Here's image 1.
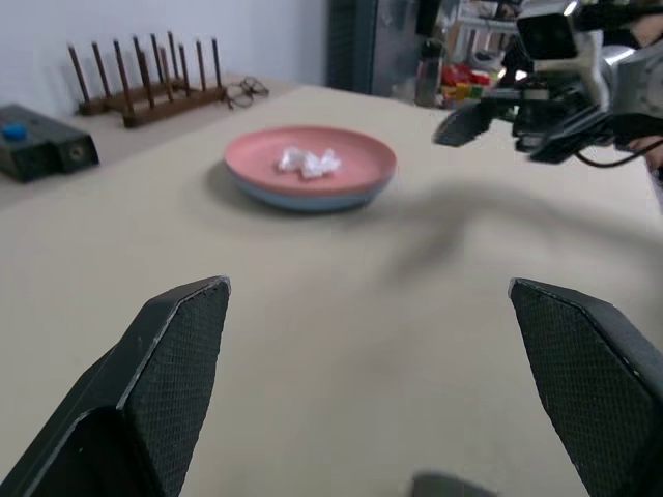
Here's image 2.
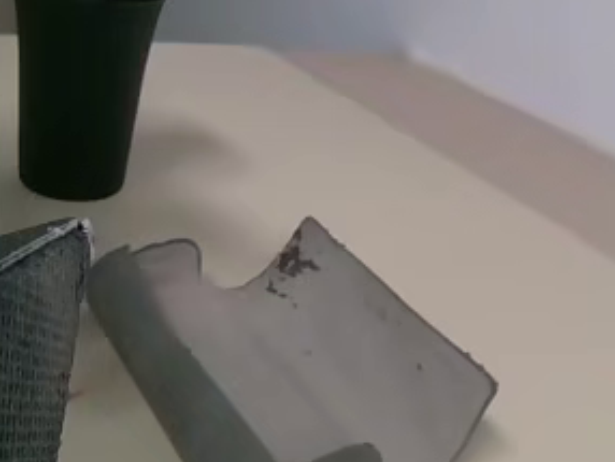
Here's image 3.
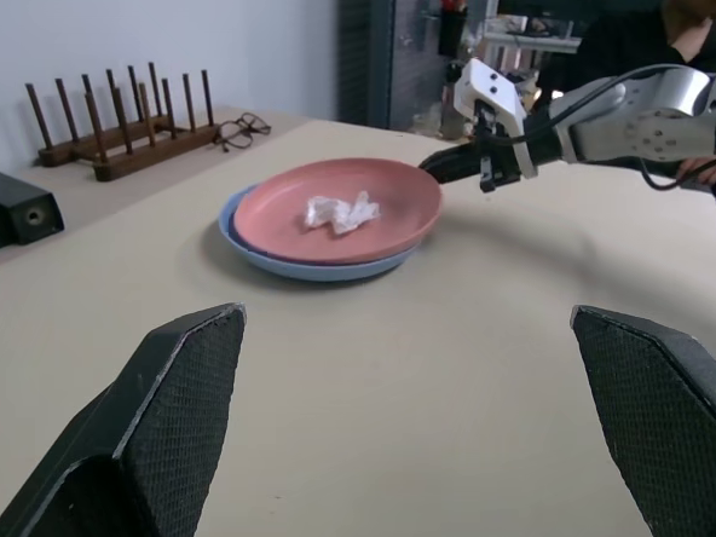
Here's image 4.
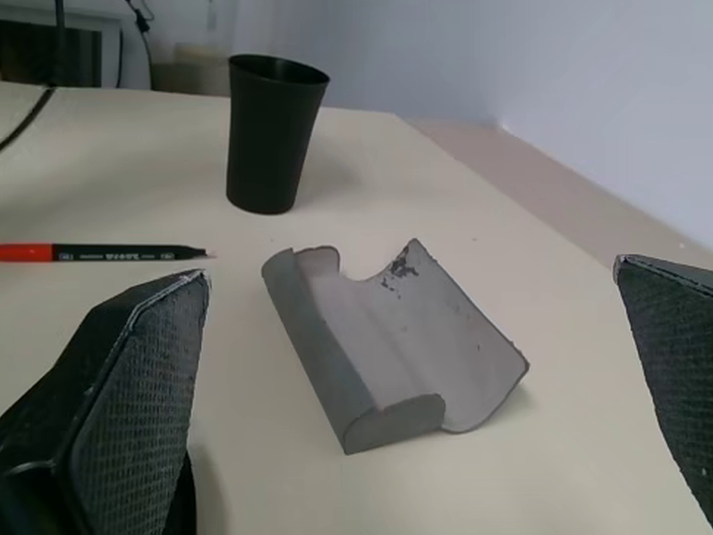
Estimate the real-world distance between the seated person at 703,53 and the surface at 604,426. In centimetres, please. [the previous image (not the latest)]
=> 123.2
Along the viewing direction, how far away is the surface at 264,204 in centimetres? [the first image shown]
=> 41.7
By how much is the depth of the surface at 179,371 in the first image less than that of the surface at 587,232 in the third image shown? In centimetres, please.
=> 40.0
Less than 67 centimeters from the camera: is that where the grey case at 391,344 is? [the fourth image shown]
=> yep
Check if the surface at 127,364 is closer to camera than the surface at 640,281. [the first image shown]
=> yep
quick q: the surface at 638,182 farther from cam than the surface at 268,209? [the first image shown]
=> yep
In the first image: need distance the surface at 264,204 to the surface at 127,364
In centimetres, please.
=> 36.2
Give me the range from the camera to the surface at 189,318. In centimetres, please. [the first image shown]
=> 7.9
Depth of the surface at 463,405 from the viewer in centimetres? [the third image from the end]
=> 31.7
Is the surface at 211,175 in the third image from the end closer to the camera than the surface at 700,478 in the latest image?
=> nope
